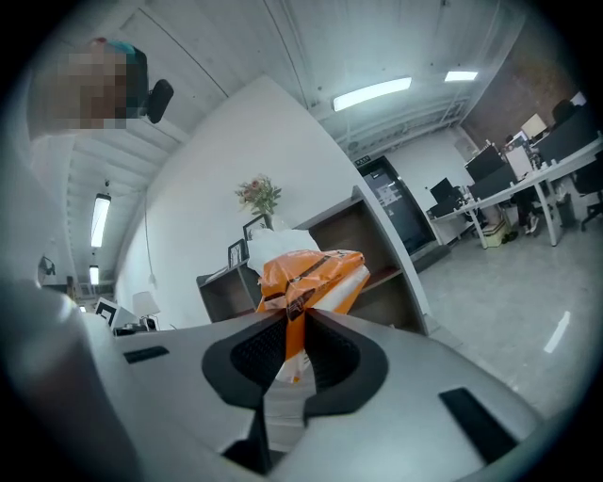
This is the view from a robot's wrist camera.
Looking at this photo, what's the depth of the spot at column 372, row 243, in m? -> around 0.57 meters
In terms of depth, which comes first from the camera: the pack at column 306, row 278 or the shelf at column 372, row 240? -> the pack
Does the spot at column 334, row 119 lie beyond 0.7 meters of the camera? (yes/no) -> yes
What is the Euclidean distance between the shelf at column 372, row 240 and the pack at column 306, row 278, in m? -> around 0.55 meters
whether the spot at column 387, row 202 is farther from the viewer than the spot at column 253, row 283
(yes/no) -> yes
